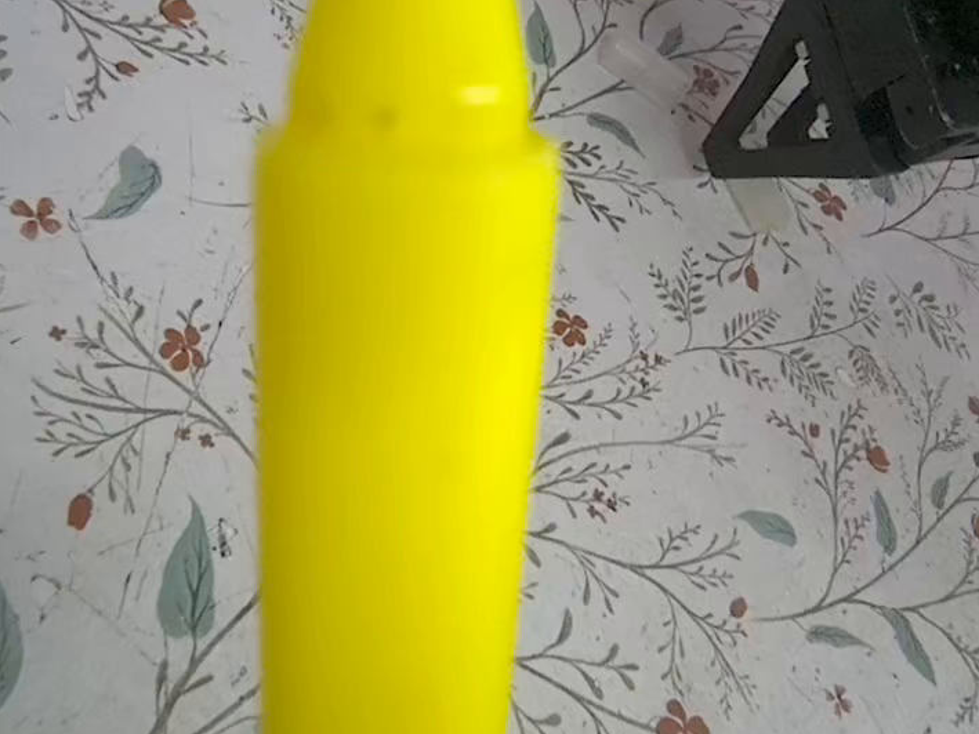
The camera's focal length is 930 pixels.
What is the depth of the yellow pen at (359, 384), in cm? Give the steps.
Real size ≈ 1.6 cm
Edges: (258, 384), (543, 384)
Apparent size = 543 - 258 = 285 px
Depth = focal length · real size / apparent size = 930 · 1.6 / 285 = 5.2 cm
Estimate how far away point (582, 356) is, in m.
0.312
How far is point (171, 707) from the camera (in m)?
0.214
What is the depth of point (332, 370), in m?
0.050
